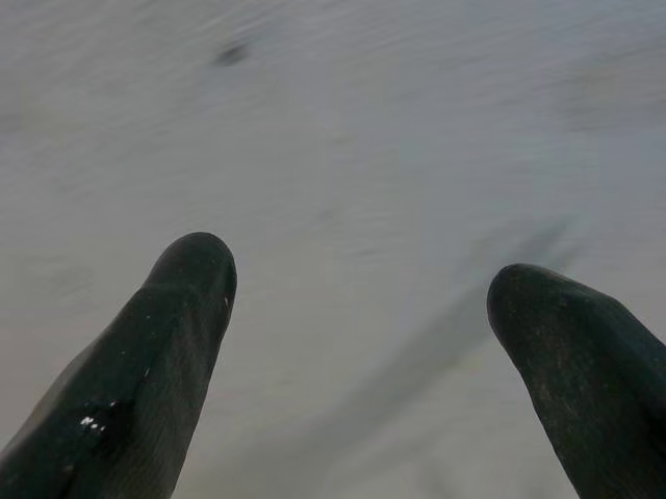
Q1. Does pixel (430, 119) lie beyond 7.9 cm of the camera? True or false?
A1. true

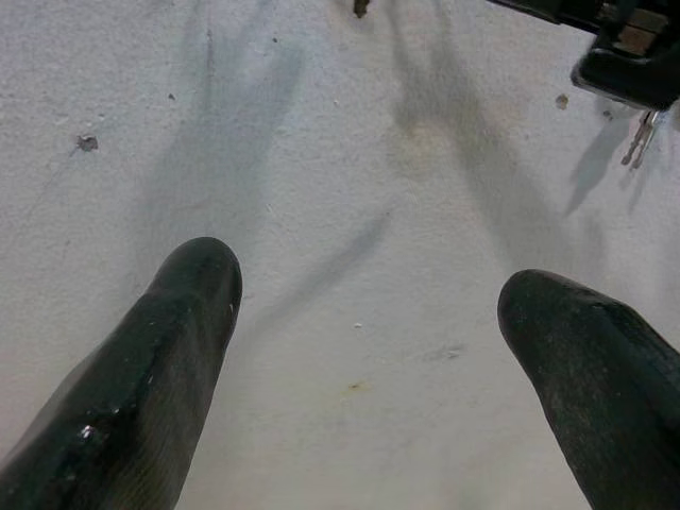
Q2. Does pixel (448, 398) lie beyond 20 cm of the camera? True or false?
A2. true

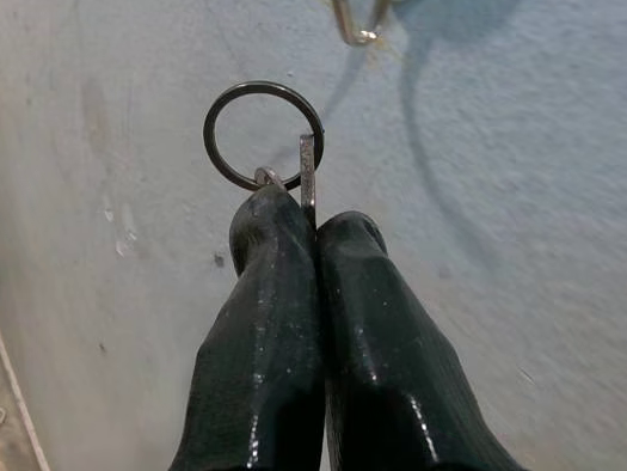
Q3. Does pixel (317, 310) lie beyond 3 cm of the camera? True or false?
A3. true

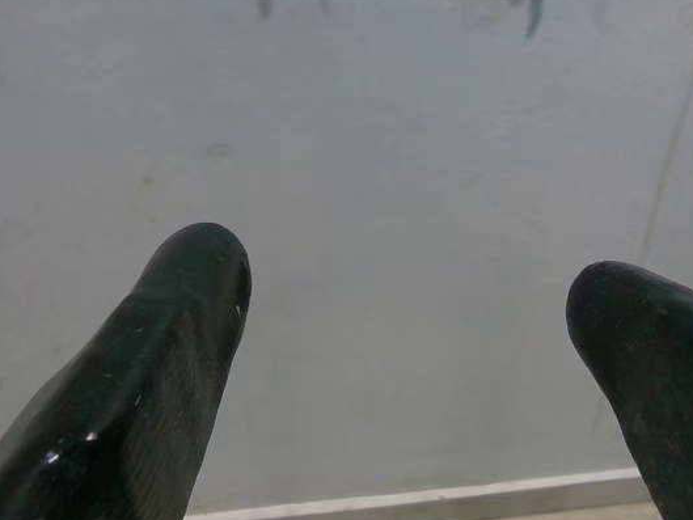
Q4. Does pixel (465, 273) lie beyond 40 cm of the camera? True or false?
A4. true

